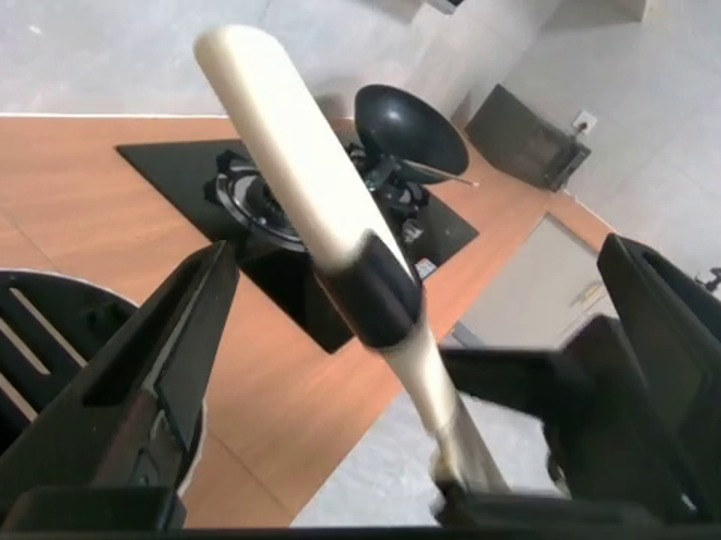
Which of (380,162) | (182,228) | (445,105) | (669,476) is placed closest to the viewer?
(669,476)

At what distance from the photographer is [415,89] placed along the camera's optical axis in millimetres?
1485

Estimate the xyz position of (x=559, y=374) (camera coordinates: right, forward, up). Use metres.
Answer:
(0.076, 0.180, -0.040)

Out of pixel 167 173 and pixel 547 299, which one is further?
pixel 547 299

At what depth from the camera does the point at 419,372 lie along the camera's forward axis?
13.1 centimetres

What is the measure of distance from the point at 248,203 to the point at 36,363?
0.526 m

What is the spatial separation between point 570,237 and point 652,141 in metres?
0.572

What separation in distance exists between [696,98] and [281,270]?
1.961 metres

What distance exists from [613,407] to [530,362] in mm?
35

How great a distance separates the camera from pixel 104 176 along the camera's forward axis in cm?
60.6

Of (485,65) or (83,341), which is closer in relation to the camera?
(83,341)

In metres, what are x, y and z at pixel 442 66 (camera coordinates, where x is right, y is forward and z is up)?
(0.261, 1.528, 0.644)

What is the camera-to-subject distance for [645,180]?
6.542ft

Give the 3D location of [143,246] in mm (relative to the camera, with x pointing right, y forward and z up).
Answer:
(-242, 556, 26)

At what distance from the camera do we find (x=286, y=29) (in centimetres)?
86.4

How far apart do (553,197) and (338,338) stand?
174.0cm

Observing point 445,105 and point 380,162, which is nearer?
point 380,162

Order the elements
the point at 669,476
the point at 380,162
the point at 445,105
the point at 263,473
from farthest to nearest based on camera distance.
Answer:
the point at 445,105 → the point at 380,162 → the point at 263,473 → the point at 669,476

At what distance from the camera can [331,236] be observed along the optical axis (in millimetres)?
104

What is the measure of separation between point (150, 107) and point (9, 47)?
0.222 m

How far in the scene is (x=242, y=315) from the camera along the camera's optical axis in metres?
0.558

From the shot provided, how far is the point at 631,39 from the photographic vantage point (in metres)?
1.891

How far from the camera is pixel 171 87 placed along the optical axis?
0.766 metres
